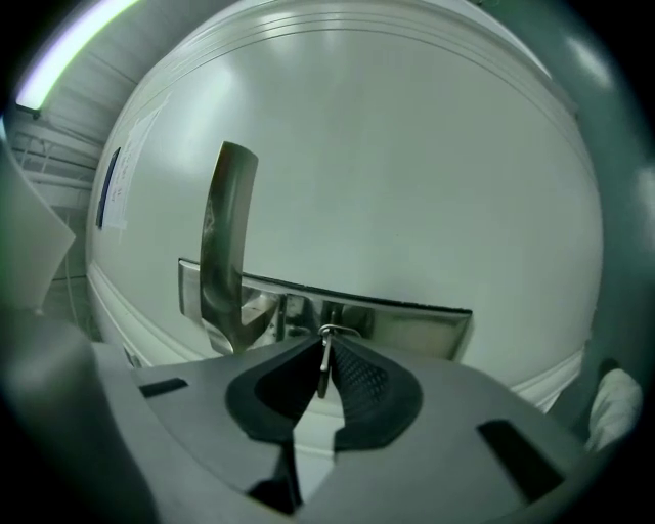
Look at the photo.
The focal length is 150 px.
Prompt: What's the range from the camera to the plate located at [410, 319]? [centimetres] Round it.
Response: ~11 cm

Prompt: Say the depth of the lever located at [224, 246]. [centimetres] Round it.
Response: ~7 cm

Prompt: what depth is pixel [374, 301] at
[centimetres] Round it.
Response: ~12 cm

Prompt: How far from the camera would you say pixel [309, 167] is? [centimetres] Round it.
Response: ~13 cm

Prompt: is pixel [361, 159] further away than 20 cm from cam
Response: no

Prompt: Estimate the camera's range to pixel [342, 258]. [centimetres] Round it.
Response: ~13 cm

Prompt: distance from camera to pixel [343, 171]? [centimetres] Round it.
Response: ~12 cm

